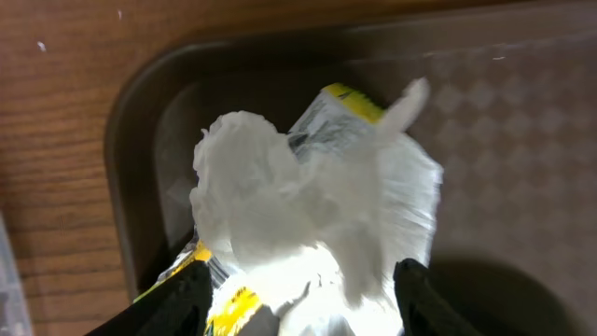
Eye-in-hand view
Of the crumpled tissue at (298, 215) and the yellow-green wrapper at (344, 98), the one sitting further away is the yellow-green wrapper.
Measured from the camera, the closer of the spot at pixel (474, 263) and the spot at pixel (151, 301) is the spot at pixel (151, 301).
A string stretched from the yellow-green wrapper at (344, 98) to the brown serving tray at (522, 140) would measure 9.6 centimeters.
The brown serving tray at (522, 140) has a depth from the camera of 15.3 centimeters.
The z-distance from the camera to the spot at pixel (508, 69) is 14.9 centimeters.
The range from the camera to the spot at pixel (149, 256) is 13.7 centimeters.
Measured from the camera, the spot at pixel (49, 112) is 14.0 centimeters away.
